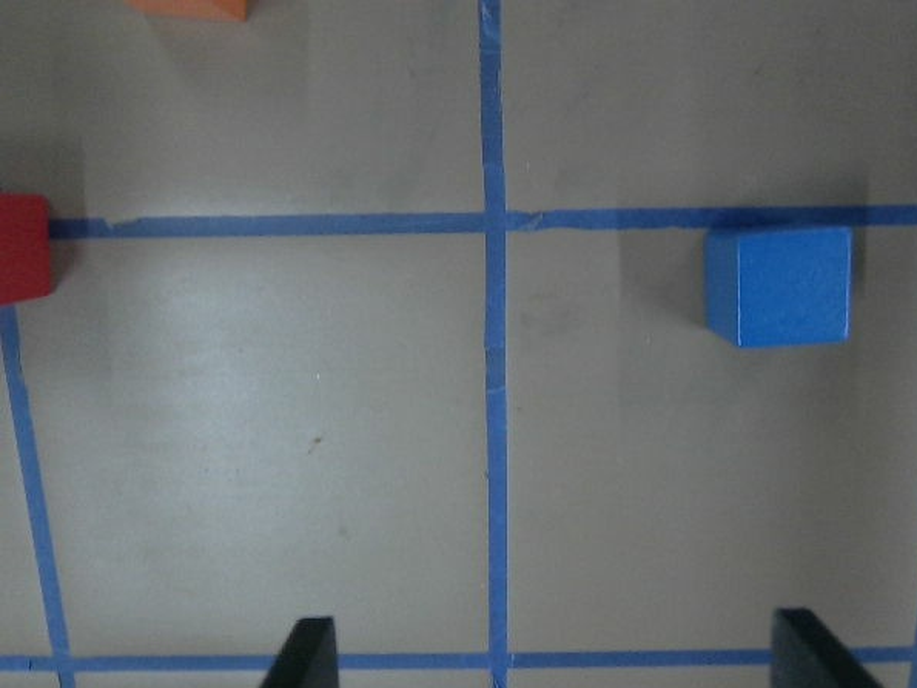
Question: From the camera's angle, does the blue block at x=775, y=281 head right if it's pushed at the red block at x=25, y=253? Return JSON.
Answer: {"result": "no"}

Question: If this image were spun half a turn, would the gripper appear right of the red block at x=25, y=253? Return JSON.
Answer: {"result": "no"}

